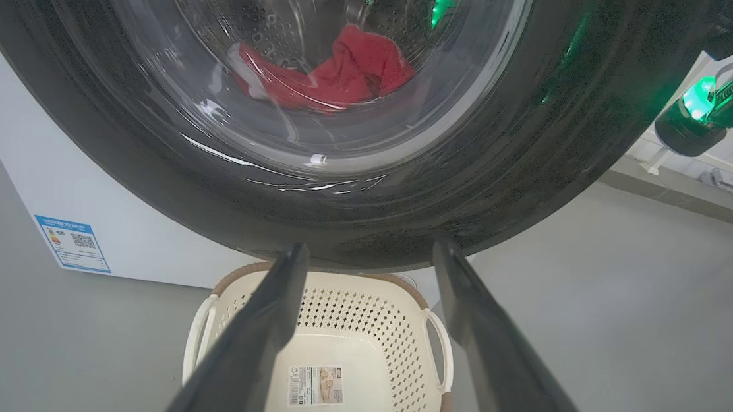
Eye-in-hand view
* **distance camera to the spot at (231,294):** 406 millimetres
* **the machine at (48,166) distance from viewpoint:** 330 millimetres
* **the clothes at (344,74) z distance from camera:** 356 millimetres
* **the spot at (577,282) depth (from camera):** 782 millimetres
* **the clothes at (344,74) ↔ the machine at (48,166) distance:** 332 millimetres
